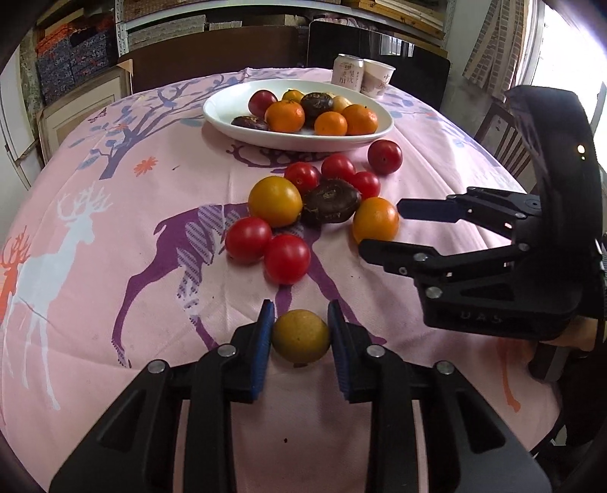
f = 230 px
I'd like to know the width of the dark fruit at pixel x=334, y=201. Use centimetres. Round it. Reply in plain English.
About 4 centimetres.
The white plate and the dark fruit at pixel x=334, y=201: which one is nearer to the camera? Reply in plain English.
the dark fruit
